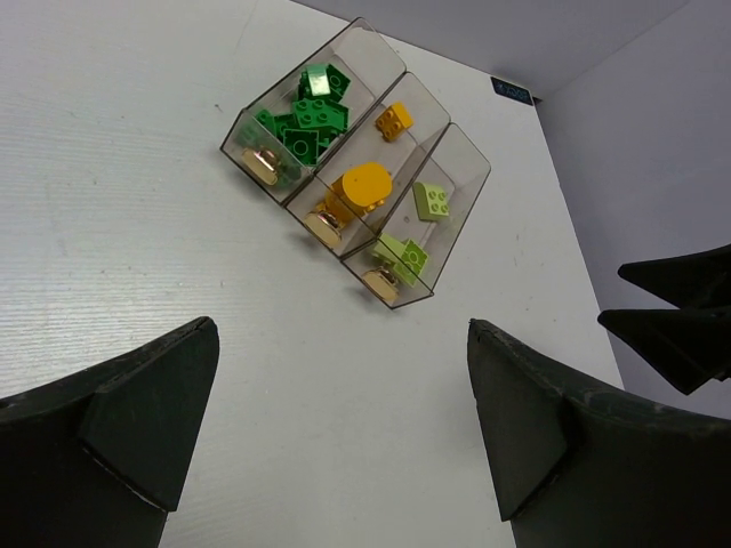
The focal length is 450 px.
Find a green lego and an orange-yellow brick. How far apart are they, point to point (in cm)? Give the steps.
Green lego: at (432, 208), depth ≈ 53.1 cm
Orange-yellow brick: at (394, 120), depth ≈ 52.8 cm
Difference in the image plane ≈ 11.3 cm
Depth difference = 53.1 - 52.8 = 0.3 cm
Distance = √(difference in the image plane² + depth difference²) = √(11.3² + 0.3²) = 11.3 cm
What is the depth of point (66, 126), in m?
0.35
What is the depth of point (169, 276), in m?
0.36
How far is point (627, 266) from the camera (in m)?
0.41
